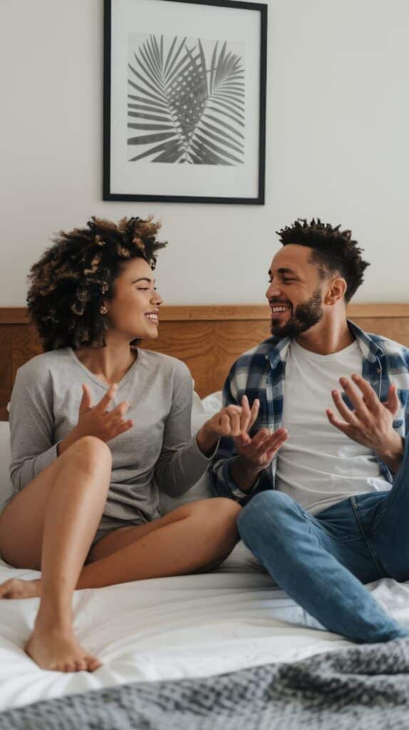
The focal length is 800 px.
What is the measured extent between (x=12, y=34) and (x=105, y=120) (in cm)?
34

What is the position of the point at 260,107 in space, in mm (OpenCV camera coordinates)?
(175, -808, 2512)

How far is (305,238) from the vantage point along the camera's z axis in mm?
2057

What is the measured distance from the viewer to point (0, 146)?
7.52ft

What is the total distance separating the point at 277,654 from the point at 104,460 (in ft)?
1.51

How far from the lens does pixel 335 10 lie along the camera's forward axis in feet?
8.41

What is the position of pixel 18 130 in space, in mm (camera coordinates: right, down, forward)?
(-536, -675, 2303)

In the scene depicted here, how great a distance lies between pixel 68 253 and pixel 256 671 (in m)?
1.12

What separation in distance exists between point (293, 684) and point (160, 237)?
162cm

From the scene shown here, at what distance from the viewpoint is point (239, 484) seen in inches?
71.6

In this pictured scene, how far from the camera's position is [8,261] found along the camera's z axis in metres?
2.32

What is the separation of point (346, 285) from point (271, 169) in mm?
647

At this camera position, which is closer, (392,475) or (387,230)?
(392,475)

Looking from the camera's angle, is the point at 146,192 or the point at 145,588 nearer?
the point at 145,588

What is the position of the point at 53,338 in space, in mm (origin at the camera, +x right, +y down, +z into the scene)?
(-354, -63, 1882)

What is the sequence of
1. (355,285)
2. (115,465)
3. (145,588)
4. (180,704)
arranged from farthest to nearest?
(355,285) > (115,465) > (145,588) > (180,704)

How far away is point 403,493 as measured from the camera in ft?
5.09

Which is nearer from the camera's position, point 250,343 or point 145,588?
point 145,588

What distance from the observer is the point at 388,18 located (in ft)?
8.57

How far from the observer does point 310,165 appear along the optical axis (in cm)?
258

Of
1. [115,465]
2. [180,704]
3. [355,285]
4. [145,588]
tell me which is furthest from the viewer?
[355,285]

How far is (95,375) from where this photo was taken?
1.84 meters

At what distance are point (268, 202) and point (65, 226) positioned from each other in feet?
2.13
